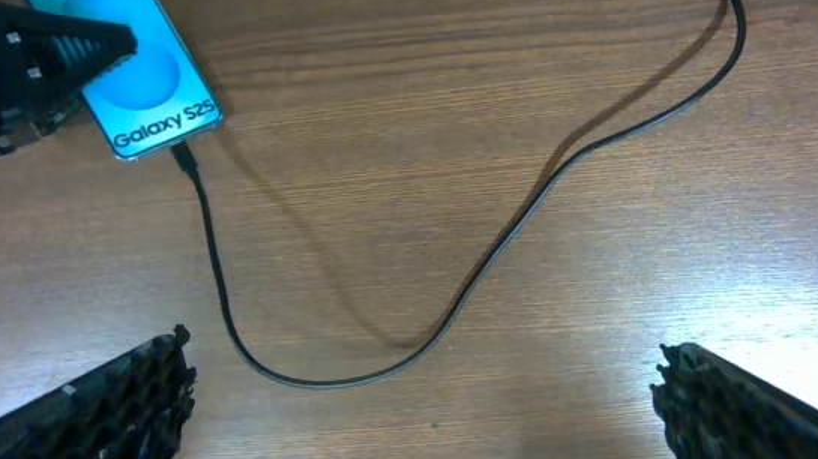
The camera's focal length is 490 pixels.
In a left-right mirrored copy of the photo, which side of the phone @ (x=156, y=90) is the charger @ (x=508, y=236) on, right or left?
Answer:
left
Which piece, left or right, would the phone @ (x=156, y=90) land in if the picture were sliced top to bottom at a point between the charger @ (x=508, y=236) and the phone @ (x=156, y=90)?
Answer:
left
